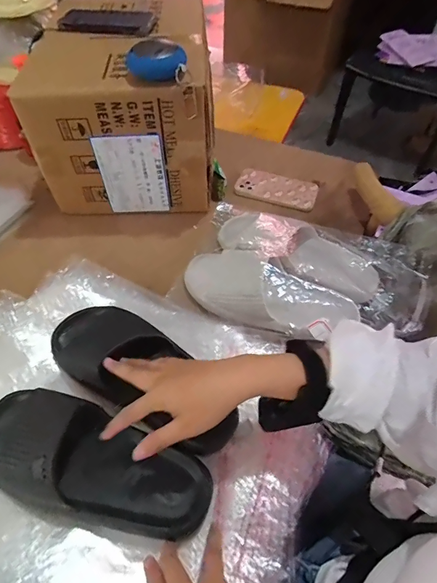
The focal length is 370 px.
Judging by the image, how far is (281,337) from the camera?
52.3 cm

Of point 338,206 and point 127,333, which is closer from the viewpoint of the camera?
point 127,333

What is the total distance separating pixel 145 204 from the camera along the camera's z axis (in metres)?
0.678

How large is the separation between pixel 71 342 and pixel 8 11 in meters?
0.597

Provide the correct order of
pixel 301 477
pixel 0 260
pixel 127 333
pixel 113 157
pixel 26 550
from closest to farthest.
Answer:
1. pixel 26 550
2. pixel 301 477
3. pixel 127 333
4. pixel 113 157
5. pixel 0 260

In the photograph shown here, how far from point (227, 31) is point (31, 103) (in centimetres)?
178.0

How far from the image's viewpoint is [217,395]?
0.366 m

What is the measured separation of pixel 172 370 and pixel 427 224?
18.11 inches

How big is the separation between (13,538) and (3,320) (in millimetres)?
260

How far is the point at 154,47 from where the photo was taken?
1.636 ft

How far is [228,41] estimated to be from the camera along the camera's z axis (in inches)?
76.00

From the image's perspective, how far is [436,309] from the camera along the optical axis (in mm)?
618

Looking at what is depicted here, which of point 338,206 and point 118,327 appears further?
point 338,206

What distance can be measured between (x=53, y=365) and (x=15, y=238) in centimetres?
30.7

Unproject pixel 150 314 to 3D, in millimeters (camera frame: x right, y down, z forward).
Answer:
(-98, 33, 541)

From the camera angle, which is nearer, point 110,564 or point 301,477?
point 110,564

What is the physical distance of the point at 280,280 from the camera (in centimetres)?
52.4

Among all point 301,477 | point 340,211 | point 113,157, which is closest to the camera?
point 301,477

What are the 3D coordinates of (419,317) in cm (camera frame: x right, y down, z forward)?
(24.4, 3.1, 45.7)

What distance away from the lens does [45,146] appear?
1.879 ft

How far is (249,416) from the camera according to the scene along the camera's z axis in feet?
1.504

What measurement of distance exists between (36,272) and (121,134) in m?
0.285

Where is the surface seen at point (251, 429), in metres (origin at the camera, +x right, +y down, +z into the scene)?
(0.040, 0.165, 0.453)
